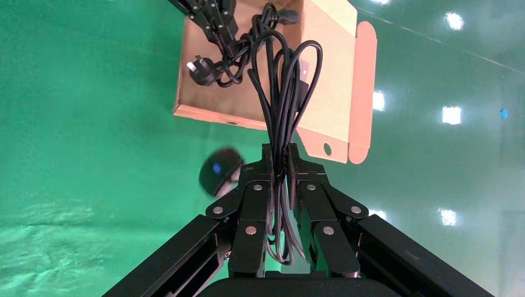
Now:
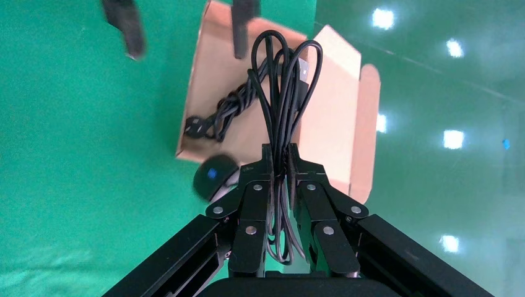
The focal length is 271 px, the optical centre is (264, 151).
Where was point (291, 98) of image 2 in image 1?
on the gripper
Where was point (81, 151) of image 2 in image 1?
[79, 110]
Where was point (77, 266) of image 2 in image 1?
[80, 222]
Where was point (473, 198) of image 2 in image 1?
[471, 167]
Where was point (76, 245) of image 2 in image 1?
[78, 202]
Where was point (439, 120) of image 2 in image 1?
[437, 89]
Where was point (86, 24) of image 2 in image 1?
out of view
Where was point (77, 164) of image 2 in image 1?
[75, 122]
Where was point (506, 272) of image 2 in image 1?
[502, 240]
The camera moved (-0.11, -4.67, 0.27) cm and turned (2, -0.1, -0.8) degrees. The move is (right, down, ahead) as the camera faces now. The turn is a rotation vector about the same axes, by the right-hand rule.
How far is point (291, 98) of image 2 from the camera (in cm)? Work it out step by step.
In image 1: it moves with the camera, so can't triangulate
Depth: about 14.9 cm
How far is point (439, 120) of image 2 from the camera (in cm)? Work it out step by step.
In image 1: (437, 89)
Lens distortion: small
Without the rotation = (437, 89) rotated by (-2, 0.1, 0.8) degrees = (437, 101)
Disparity in y = 101 - 120 = -19 px
Pixels from centre = 101 - 151 = -50 px
Depth = (focal length * move down - pixels from centre * move ahead) / disparity = (271 * (-4.67) - (-50) * 0.27) / (-19) = (-1265.57 - (-13.5)) / (-19) = -1252.07 / (-19) = 65.9 cm
